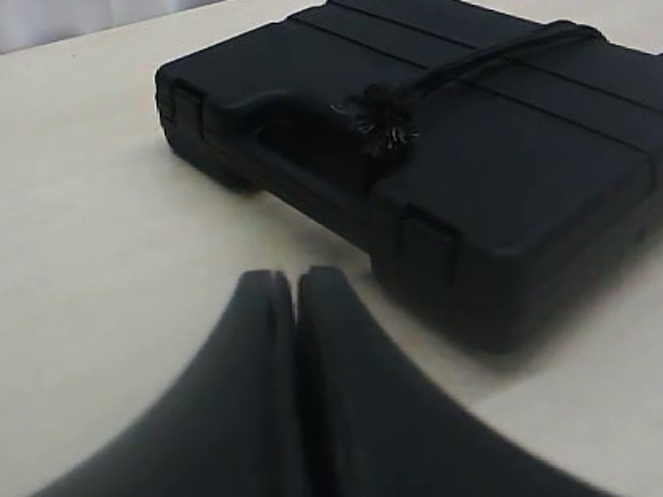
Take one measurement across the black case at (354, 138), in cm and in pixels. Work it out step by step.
Real size ≈ 28.0 cm
Opposite edges: (156, 80), (653, 226)
Size in the image = sqrt((653 - 156)^2 + (226 - 80)^2) = 518 px
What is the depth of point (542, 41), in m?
0.451
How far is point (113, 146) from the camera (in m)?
0.522
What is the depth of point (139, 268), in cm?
41.7
